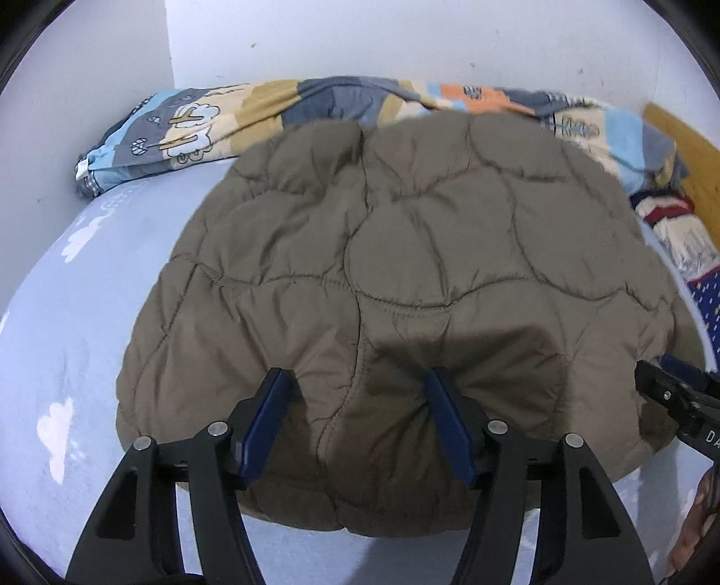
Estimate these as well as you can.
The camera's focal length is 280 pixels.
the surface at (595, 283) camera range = 10.5cm
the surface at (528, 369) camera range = 10.2cm
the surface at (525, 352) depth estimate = 10.3cm
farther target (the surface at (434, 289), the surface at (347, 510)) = the surface at (434, 289)
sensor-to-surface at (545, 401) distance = 9.7cm
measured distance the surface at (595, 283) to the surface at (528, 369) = 6.2cm
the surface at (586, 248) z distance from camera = 11.4cm
